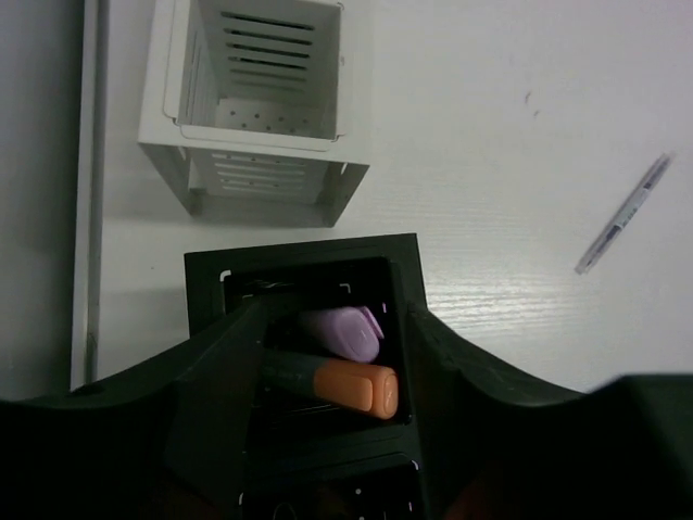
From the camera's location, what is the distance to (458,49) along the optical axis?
374 mm

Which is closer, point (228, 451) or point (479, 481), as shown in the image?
point (479, 481)

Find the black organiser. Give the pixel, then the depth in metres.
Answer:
[303,258], 0.192 metres

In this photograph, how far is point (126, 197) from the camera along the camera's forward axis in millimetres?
310

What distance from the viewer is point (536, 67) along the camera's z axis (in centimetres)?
38.3

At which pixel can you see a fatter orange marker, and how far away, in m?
(349, 387), 0.193 m

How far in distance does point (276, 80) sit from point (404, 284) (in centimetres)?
17.5

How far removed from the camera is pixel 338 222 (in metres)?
0.331

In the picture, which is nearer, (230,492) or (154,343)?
(230,492)

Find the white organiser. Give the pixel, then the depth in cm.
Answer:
(260, 174), 24.8 cm

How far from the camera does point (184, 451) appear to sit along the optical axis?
0.085 meters

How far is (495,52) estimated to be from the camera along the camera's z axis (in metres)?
0.379

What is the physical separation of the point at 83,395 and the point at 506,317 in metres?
0.320

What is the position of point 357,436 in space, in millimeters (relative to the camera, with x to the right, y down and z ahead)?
(5, 76, 182)

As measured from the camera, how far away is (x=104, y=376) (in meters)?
0.289

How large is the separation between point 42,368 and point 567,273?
441mm

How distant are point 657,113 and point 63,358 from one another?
0.579 meters

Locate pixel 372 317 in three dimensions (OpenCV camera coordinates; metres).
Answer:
(0.012, 0.027, 0.199)

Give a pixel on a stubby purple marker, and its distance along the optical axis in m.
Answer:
[344,332], 0.197 m

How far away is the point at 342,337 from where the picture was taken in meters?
0.198

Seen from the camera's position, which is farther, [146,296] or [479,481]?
[146,296]
